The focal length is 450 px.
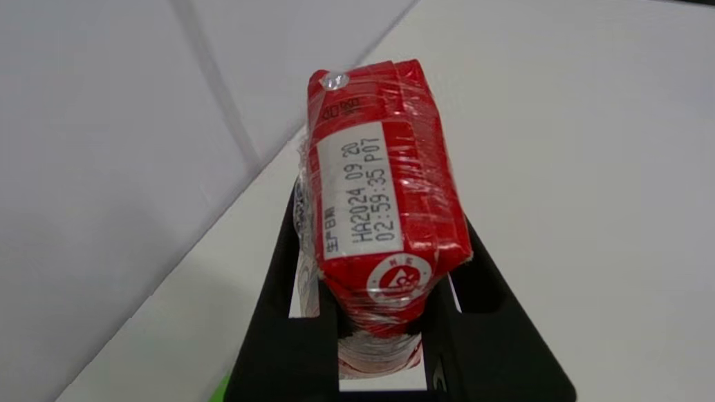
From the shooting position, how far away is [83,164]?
0.285 metres

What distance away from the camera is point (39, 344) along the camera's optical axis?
0.302 metres

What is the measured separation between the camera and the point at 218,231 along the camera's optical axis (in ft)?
1.311

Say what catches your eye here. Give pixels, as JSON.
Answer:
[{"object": "milk", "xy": [383, 207]}]

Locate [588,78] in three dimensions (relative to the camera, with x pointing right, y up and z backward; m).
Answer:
(0.237, 0.126, -0.466)

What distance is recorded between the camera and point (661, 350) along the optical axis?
297mm

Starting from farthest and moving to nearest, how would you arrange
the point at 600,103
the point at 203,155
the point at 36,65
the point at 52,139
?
the point at 600,103 > the point at 203,155 > the point at 52,139 > the point at 36,65

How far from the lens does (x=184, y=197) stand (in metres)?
0.369

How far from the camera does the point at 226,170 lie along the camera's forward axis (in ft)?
1.311

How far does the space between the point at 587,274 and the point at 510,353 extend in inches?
11.88

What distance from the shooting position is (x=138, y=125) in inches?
12.22

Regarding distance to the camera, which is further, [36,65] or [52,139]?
[52,139]

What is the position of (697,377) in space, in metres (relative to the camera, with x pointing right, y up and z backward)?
(0.211, -0.110, -0.285)

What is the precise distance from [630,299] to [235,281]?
29.7 centimetres

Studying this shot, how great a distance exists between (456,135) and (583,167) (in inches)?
4.52

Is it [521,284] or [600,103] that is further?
[600,103]

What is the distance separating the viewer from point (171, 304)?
359mm

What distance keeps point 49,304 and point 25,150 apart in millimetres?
113
